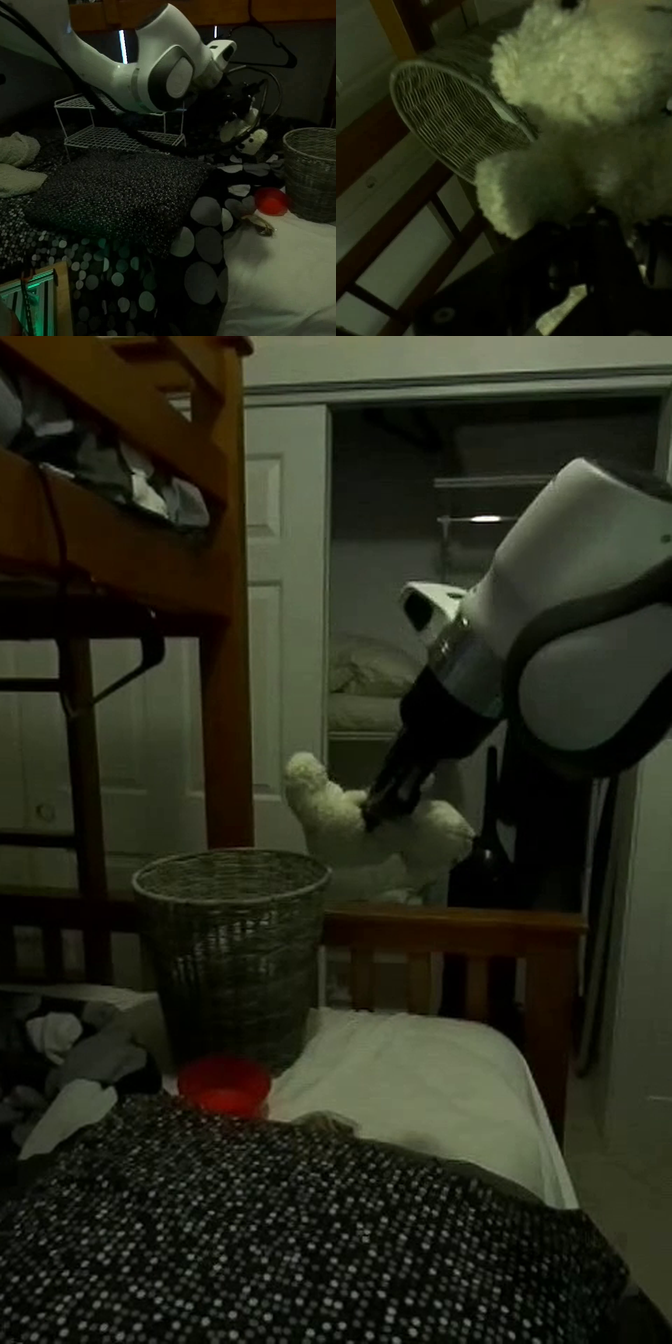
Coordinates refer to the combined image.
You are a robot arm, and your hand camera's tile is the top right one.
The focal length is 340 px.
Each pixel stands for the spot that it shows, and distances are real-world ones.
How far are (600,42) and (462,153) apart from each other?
58.5cm

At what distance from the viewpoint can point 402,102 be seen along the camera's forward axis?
58.0 cm

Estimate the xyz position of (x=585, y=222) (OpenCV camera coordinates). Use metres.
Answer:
(0.031, 0.021, 0.129)

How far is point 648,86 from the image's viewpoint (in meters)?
0.112

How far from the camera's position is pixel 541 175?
0.419 ft

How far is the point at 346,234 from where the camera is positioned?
101.0cm

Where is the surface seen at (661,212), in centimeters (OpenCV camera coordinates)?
(6.0, 1.7, 12.4)

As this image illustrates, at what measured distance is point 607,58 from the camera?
113mm

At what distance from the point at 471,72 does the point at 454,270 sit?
1.099 metres

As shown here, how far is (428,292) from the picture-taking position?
1302mm

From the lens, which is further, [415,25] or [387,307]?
[387,307]

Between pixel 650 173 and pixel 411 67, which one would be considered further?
pixel 411 67

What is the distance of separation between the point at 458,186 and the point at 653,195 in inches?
46.27

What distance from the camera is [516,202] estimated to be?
12.6cm

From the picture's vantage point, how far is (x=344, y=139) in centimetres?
86.6

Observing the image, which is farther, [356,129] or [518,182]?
[356,129]

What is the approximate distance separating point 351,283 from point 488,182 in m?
0.989
